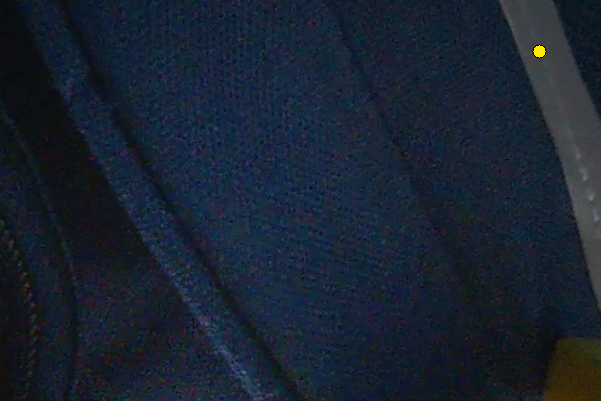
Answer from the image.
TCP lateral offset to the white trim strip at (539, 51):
4 cm to the right.
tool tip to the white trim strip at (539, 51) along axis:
2 cm.
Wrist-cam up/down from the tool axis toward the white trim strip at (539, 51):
Up.
